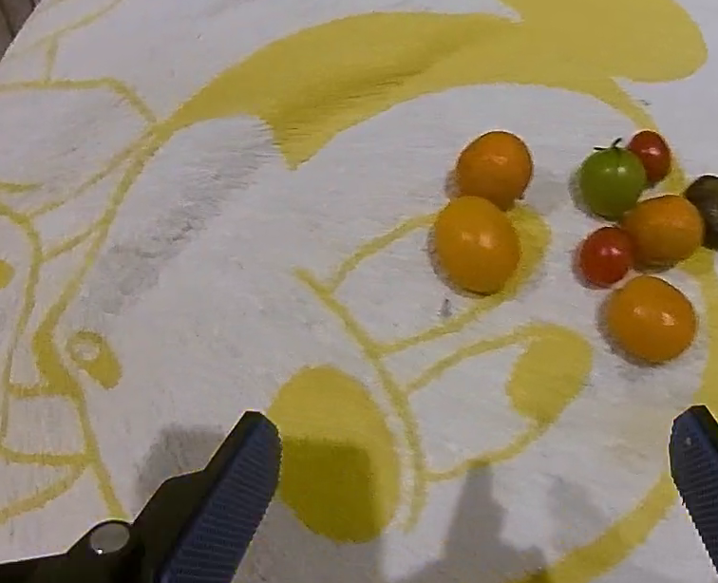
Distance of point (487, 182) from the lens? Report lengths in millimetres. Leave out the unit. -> 257
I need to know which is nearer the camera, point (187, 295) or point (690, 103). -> point (187, 295)
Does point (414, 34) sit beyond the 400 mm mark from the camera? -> No.
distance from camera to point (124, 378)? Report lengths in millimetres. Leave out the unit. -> 249
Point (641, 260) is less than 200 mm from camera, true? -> No.
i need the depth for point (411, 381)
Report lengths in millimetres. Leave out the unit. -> 248
